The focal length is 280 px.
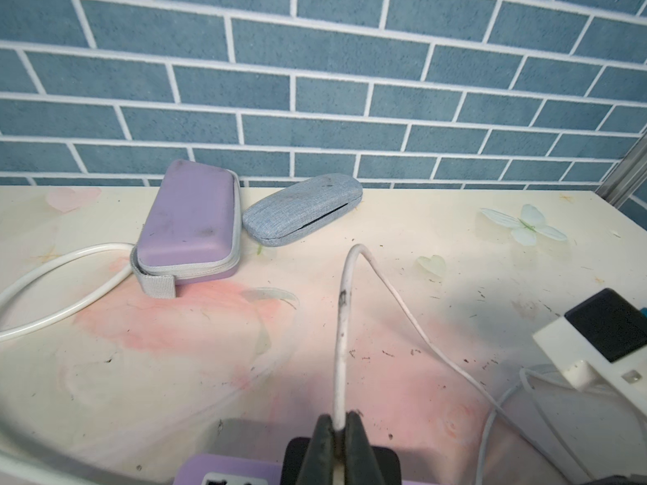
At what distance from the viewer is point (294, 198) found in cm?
31.1

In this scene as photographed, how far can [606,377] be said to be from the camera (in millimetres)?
107

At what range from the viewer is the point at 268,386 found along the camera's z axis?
19.5 cm

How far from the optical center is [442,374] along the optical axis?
8.33 inches

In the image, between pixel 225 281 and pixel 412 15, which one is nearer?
pixel 225 281

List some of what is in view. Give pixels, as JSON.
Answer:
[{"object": "thin white lead", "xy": [344, 329]}]

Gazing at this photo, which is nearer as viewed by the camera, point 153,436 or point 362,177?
point 153,436

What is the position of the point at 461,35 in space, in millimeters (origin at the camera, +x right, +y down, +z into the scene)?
(154, -214, 314)

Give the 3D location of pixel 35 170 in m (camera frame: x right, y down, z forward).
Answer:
(-0.303, -0.071, 0.316)

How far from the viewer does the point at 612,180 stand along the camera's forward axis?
18.24 inches

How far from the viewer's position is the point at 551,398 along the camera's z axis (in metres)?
0.20

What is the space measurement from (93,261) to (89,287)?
0.03 meters

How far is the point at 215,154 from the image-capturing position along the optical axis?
347 mm

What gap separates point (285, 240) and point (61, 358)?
188mm

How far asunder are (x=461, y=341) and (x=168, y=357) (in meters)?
0.24

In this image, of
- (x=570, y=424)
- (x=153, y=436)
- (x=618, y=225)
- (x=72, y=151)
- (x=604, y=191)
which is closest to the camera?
(x=153, y=436)

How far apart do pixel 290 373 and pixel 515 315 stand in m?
0.22

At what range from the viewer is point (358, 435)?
7.7cm
